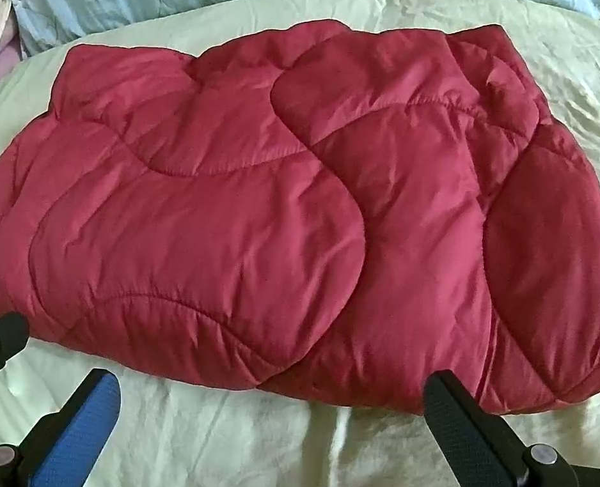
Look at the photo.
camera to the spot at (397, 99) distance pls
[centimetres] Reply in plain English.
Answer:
It's about 22.6 cm away.
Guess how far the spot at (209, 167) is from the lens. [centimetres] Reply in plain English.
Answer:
About 21.7 cm from the camera.
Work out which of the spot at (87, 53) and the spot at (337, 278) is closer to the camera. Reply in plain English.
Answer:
The spot at (337, 278) sits closer.
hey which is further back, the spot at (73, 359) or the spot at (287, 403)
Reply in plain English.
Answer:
The spot at (73, 359) is the more distant one.
